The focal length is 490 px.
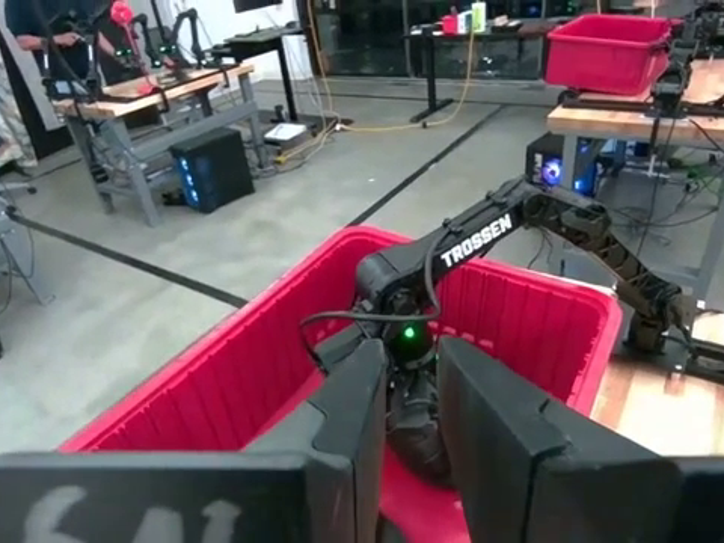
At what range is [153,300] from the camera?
2.693m

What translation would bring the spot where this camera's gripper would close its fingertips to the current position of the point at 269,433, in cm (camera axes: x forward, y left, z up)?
(-4.6, 2.4, -0.1)

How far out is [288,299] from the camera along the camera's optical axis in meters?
0.716

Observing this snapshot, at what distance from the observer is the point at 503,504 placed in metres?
0.067

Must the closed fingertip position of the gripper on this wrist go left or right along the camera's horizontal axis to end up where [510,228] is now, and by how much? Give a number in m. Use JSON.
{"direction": "right", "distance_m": 0.156}

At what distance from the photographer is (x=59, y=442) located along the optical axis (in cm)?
191.1

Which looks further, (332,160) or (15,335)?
(332,160)

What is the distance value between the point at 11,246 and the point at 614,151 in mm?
3584

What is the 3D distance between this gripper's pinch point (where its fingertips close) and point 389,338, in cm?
44.3

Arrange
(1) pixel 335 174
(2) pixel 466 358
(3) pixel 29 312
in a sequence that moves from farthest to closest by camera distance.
(1) pixel 335 174 > (3) pixel 29 312 > (2) pixel 466 358

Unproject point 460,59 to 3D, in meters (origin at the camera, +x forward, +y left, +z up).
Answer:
(5.178, -1.052, 2.254)

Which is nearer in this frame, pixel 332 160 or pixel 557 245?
pixel 557 245

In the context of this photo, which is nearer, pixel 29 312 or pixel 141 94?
pixel 29 312

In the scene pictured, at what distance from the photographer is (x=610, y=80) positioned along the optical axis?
6.843 ft

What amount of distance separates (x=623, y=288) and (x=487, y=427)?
2.470ft

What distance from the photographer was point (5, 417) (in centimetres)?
206.8

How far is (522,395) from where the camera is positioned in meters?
0.074

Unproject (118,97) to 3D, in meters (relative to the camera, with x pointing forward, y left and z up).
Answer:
(3.290, 1.635, 1.169)

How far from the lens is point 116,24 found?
3328 mm

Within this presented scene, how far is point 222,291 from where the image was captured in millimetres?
2703

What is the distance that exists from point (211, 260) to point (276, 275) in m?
0.506

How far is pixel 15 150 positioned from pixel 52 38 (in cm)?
196.3

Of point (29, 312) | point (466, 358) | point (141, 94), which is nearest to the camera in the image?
point (466, 358)

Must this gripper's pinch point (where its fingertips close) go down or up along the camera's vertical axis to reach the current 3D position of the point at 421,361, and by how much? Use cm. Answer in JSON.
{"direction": "down", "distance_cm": 8.6}

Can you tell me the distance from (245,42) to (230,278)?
2247 millimetres

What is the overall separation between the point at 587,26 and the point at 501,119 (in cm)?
231.8

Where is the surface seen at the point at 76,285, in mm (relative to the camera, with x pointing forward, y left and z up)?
(2926, 1709, -86)
